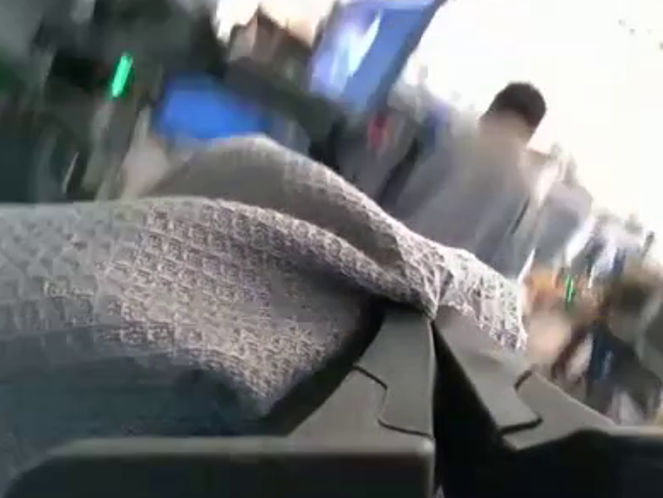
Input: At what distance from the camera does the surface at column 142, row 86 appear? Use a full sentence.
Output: From where the picture was taken, the surface at column 142, row 86 is about 35 cm away.
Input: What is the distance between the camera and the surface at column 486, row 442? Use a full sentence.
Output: Seen from the camera, the surface at column 486, row 442 lies at a depth of 7 cm.
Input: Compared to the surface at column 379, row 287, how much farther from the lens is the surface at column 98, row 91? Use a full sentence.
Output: The camera's distance to the surface at column 98, row 91 is greater than its distance to the surface at column 379, row 287 by 24 cm.
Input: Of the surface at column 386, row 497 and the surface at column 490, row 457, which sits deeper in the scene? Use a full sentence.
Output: Of the surface at column 386, row 497 and the surface at column 490, row 457, the more distant from the viewpoint is the surface at column 490, row 457.
